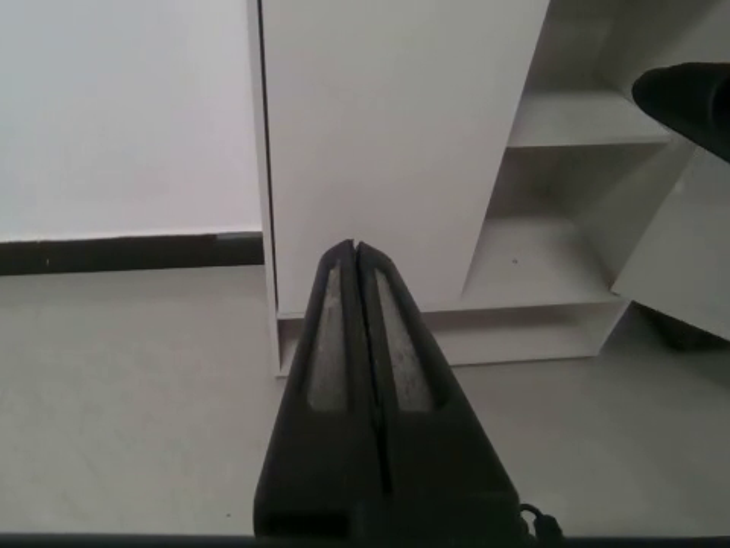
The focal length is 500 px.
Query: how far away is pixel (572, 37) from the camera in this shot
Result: 641 millimetres
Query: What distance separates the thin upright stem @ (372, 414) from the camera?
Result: no thin upright stem visible
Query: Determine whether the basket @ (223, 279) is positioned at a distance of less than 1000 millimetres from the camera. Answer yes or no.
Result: can't see any basket
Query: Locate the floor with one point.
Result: (58, 398)
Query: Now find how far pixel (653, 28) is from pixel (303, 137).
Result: 423 millimetres
